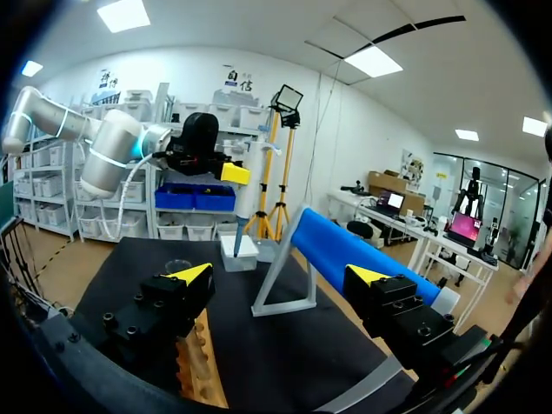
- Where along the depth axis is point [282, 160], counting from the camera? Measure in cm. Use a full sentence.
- Point [282, 160] has a depth from the camera of 242.8 cm.
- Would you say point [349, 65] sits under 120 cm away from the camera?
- no
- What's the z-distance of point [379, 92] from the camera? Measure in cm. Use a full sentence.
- Seen from the camera, point [379, 92] lies at a depth of 236.8 cm.
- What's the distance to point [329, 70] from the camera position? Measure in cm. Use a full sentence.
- Point [329, 70] has a depth from the camera of 209.2 cm.
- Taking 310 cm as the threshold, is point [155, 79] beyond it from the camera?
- no
